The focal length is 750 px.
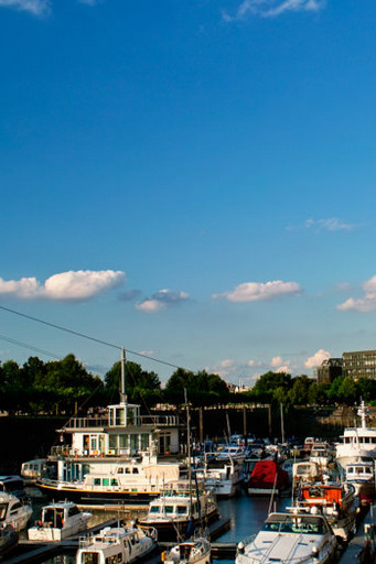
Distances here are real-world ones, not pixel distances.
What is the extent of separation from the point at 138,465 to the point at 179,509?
46.7 ft

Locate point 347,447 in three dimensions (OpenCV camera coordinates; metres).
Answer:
(14.54, 15.13, 68.06)

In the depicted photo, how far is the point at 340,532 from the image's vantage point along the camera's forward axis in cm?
3464

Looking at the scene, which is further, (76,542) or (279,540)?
(76,542)

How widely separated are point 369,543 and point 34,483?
40919 millimetres

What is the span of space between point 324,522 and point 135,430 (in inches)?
1282

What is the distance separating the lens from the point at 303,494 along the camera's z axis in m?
40.4

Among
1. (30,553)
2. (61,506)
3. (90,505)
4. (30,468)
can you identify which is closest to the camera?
(30,553)

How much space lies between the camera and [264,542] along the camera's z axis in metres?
29.3

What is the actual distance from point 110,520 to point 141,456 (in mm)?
14889

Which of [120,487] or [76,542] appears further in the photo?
[120,487]

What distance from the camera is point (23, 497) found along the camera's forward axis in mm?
60154

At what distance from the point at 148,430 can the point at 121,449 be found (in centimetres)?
275

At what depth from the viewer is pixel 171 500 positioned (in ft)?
144

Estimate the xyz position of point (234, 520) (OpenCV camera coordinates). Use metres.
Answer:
(3.07, 15.80, 49.69)

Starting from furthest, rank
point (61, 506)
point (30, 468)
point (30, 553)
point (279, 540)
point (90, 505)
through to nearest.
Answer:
point (30, 468) → point (90, 505) → point (61, 506) → point (30, 553) → point (279, 540)

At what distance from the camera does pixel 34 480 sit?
6746 cm

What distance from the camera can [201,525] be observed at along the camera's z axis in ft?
141

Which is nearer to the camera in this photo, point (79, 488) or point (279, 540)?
point (279, 540)

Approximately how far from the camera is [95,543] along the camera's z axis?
33254 millimetres

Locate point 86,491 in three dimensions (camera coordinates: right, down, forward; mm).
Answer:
(-7645, 15911, 56998)

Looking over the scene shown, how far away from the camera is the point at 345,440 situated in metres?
73.9

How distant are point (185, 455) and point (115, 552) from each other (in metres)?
29.9
